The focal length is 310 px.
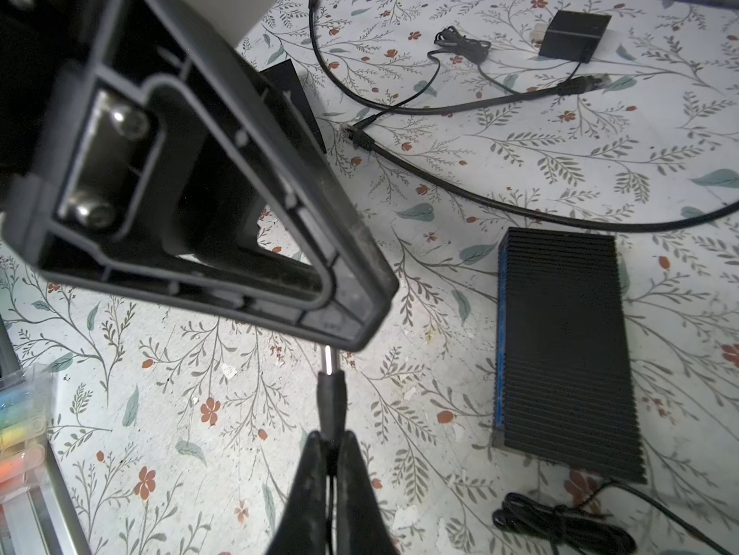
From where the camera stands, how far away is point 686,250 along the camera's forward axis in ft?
0.829

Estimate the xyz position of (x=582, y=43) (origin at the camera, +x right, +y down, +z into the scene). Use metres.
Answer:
(0.207, -0.216, 0.330)

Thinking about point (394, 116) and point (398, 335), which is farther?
point (394, 116)

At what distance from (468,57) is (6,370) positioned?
1.891 feet

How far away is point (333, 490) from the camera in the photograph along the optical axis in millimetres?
72

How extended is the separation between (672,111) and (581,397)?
0.270m

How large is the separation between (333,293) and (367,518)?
4.3cm

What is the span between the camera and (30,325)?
28.6cm

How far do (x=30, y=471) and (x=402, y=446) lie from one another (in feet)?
0.971

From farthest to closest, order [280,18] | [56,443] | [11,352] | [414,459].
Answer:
1. [280,18]
2. [11,352]
3. [56,443]
4. [414,459]

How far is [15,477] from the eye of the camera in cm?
22.0

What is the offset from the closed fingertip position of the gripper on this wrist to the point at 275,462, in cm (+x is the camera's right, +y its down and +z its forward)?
(-5.5, 7.4, 12.2)

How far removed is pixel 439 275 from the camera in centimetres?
26.4

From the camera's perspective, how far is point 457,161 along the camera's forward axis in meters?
0.311

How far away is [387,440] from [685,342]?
7.94 inches

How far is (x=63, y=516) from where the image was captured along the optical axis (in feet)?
0.694

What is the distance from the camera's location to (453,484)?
204mm

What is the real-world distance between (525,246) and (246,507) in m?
0.257

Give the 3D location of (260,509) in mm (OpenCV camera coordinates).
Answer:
(-74, 146, 206)

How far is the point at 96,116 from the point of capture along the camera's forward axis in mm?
56

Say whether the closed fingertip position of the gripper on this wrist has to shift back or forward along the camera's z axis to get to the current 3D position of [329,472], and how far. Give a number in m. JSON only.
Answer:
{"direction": "back", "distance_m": 0.018}

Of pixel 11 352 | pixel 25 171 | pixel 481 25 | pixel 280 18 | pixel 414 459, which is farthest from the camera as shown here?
pixel 280 18

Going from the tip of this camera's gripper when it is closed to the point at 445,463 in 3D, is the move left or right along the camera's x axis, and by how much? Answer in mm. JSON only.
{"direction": "right", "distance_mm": 60}

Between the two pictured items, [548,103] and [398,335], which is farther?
[548,103]

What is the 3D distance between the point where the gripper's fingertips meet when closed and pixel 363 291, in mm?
53

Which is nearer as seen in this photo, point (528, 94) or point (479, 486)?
point (479, 486)

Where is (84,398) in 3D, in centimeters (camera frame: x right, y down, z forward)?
(-25.1, 10.0, 24.8)
